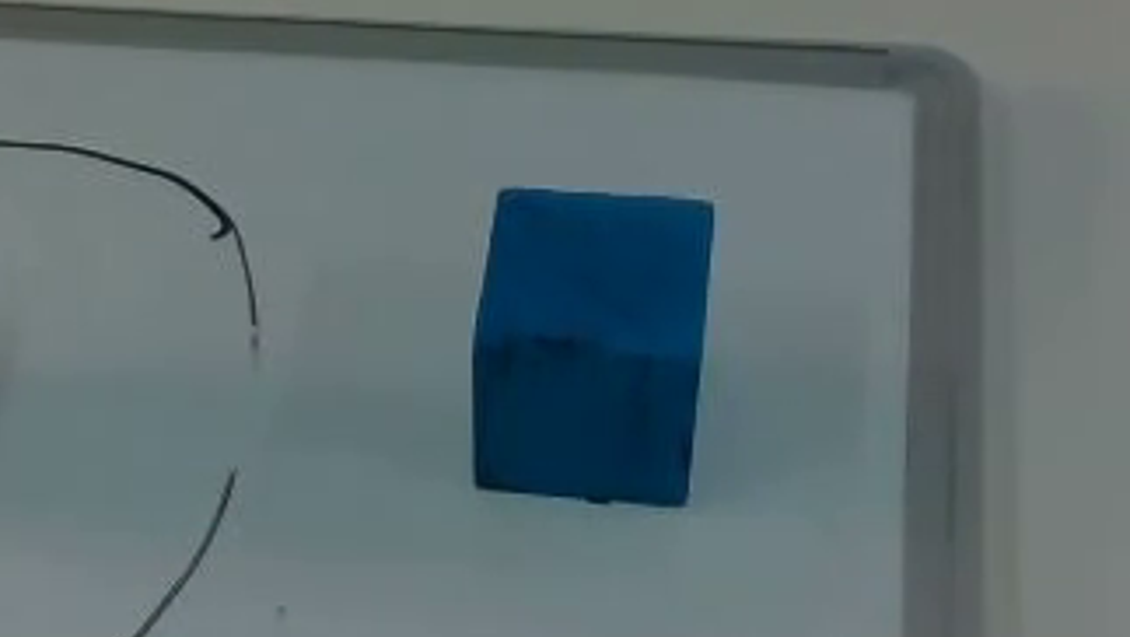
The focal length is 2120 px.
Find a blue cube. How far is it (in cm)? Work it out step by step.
Position in the image: (596, 278)
Endpoints: (576, 494), (602, 194)
Apparent size = sqrt((602 - 576)**2 + (494 - 194)**2) = 301 px
Physical size ~ 6.7 cm
Distance from the camera = focal length * physical size / apparent size = 2120 * 6.7 / 301 = 47.2 cm
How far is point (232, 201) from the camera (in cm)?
55.5
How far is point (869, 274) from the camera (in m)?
0.523
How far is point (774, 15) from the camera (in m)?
0.599
